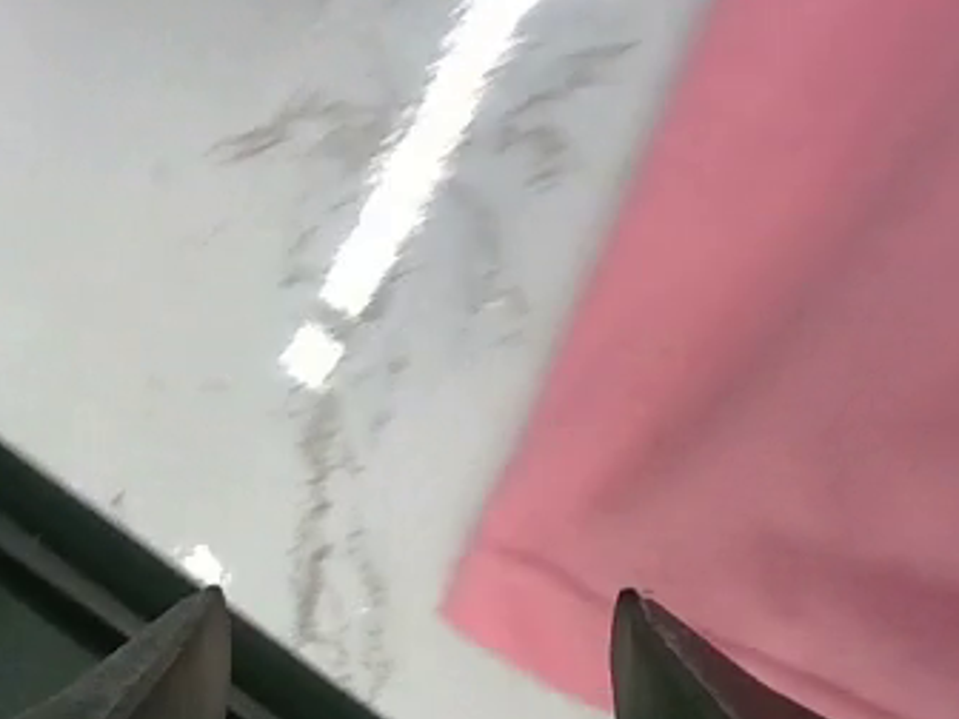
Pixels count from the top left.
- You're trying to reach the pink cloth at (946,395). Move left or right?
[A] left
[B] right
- B
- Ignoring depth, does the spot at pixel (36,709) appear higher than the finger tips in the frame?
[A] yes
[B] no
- B
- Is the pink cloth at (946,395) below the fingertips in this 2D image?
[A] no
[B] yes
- A
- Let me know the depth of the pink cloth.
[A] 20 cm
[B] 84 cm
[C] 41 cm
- A
